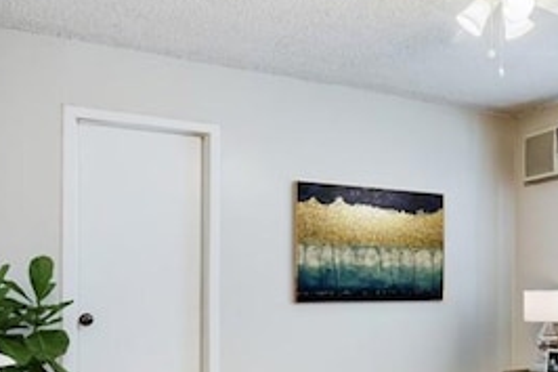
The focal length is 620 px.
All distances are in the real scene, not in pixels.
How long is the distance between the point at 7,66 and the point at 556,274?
377cm

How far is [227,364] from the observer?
13.2 feet

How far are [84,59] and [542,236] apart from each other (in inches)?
131

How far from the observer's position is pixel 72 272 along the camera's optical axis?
3829 millimetres

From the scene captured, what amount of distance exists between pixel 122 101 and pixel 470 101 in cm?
247

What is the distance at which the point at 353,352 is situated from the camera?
431 centimetres

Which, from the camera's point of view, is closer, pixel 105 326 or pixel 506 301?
pixel 105 326

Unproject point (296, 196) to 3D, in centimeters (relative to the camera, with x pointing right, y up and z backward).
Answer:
(14, -8, -430)

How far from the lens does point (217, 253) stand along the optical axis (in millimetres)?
4088

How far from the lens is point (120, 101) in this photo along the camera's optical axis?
407cm

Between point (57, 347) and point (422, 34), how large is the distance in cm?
253

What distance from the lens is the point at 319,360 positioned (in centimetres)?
423

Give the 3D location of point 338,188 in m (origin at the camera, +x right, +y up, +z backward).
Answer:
(0.43, -0.02, -4.38)

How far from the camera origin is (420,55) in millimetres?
3845

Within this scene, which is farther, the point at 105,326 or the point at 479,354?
the point at 479,354

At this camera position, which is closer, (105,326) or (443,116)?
(105,326)

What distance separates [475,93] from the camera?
178 inches

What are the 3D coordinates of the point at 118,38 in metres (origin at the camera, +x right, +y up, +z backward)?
(-0.86, 0.80, -3.95)

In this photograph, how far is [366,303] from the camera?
4.38 meters

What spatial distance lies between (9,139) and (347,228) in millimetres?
2048

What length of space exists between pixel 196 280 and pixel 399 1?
2.15m
